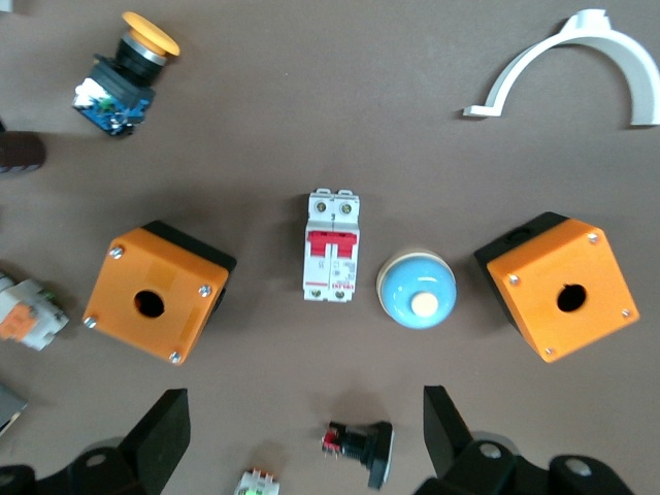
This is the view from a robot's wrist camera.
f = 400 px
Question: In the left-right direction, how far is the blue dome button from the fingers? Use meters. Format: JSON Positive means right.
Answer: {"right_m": 0.075}

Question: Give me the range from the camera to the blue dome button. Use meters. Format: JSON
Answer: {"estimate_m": 0.299}

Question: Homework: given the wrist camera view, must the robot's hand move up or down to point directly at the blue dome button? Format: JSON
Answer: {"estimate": "up"}

